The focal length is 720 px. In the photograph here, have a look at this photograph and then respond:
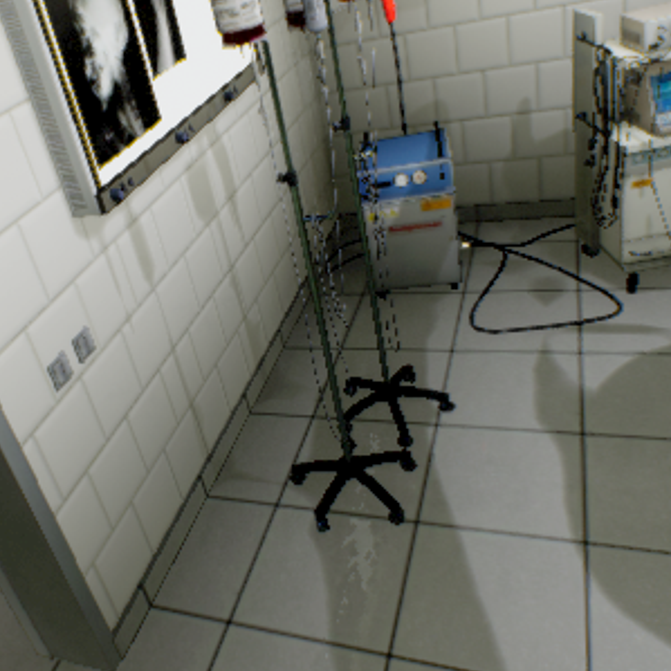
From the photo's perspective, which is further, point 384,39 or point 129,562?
point 384,39

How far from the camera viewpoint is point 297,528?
101 inches

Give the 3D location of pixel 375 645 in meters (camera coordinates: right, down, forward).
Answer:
(0.10, 0.89, 2.16)

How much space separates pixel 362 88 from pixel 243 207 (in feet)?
4.47

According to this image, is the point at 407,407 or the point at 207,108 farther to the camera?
the point at 407,407

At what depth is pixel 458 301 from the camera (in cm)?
365

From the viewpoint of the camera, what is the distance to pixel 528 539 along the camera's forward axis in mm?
2422

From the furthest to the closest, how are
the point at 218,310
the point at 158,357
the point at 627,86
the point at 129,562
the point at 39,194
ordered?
the point at 627,86 → the point at 218,310 → the point at 158,357 → the point at 129,562 → the point at 39,194

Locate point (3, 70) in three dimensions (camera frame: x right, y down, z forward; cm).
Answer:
(-83, -67, 166)

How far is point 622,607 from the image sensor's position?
2199mm

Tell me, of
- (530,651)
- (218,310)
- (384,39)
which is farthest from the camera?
(384,39)

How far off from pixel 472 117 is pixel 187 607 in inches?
115

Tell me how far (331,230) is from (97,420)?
2.54 metres

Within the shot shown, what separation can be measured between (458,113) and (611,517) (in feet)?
7.76

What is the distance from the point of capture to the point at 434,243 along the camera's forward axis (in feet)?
11.5

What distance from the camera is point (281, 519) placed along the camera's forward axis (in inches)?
103

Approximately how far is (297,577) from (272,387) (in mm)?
1068

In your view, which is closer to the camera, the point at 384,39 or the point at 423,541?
the point at 423,541

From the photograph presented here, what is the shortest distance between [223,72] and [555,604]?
2.09 metres

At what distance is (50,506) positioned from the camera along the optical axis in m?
1.87

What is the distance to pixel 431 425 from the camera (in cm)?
293

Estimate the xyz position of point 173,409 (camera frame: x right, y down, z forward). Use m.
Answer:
(-0.59, 0.26, 2.52)

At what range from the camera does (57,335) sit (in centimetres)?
188
